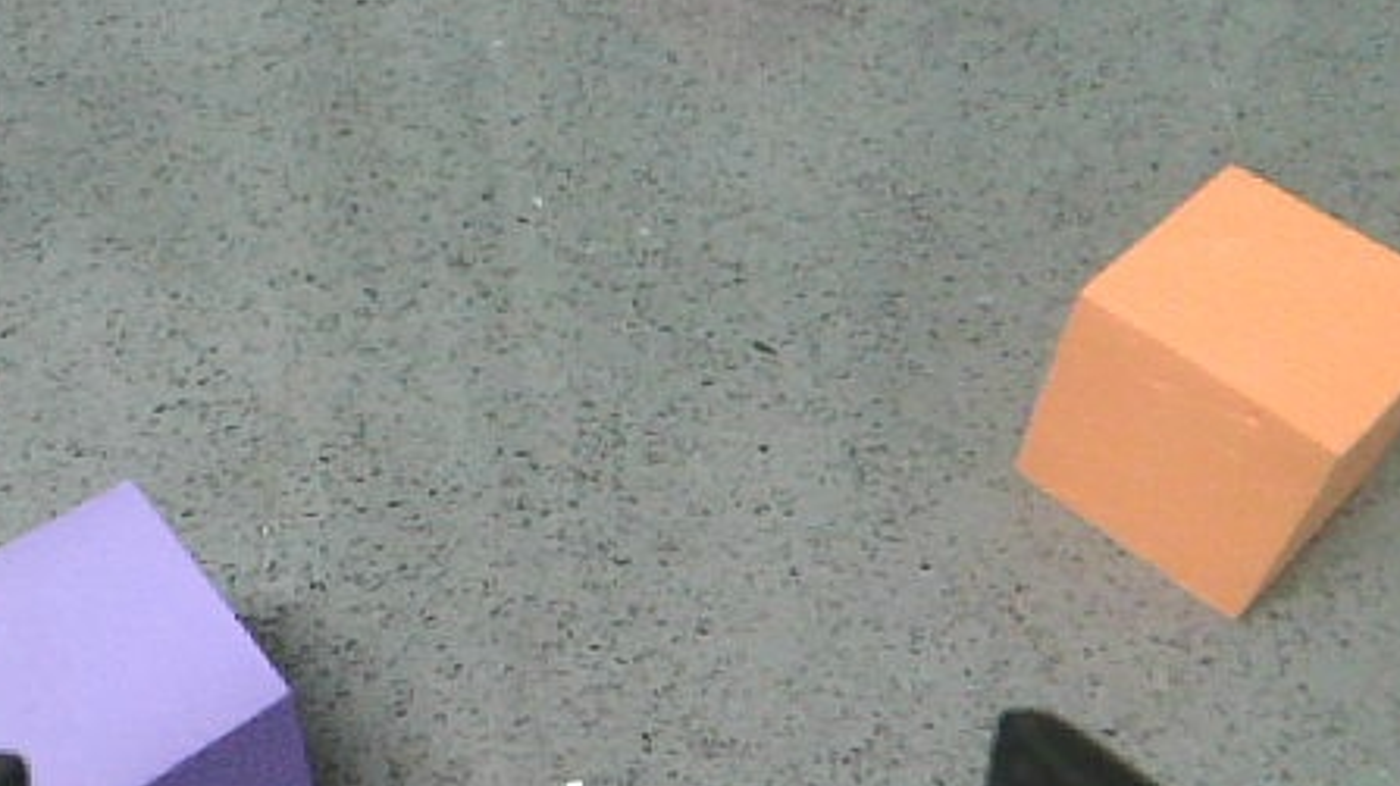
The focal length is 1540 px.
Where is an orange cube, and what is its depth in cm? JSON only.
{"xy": [1241, 367], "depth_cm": 31.4}
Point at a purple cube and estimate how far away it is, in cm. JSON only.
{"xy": [86, 649], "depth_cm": 27.6}
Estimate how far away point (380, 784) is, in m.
0.32
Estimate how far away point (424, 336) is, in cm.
40.5
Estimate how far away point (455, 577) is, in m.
0.36
